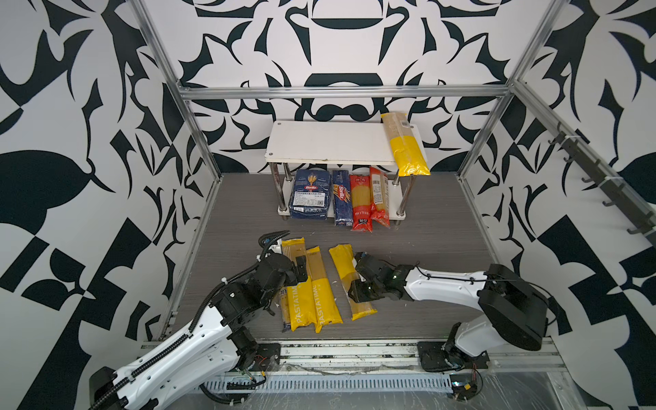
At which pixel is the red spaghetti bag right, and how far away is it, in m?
(361, 201), 1.016 m
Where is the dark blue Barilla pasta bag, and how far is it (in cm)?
(310, 188), 99.6 cm
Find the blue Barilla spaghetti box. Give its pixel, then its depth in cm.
(341, 181), 106.6 cm
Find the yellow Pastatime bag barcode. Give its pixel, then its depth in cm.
(408, 155), 77.2 cm
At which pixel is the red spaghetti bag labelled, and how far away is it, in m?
(379, 183), 1.053 m
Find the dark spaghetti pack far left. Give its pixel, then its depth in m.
(285, 301), 0.826 m
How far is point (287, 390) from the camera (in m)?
0.705
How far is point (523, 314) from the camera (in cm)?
44.5
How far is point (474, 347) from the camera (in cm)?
60.1
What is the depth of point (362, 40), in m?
0.831
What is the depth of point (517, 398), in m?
0.691
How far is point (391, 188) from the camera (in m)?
1.105
